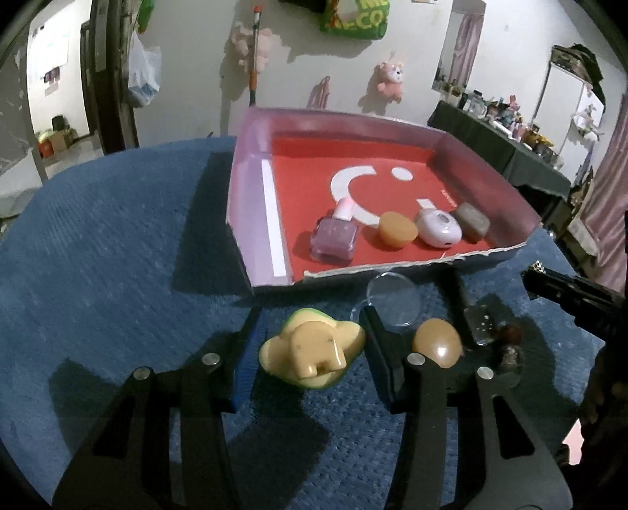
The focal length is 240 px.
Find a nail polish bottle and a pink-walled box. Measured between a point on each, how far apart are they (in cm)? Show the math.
Nail polish bottle: pixel (334, 236), depth ≈ 18.1 cm
Pink-walled box: pixel (286, 151), depth ≈ 29.6 cm
Difference across the image ≈ 12.9 cm
Depth difference = 29.6 - 18.1 = 11.5 cm
Total distance = √(difference across the image² + depth difference²) = √(12.9² + 11.5²) = 17.3 cm
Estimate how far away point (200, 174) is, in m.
0.262
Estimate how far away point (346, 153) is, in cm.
31.5
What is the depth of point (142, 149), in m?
0.308
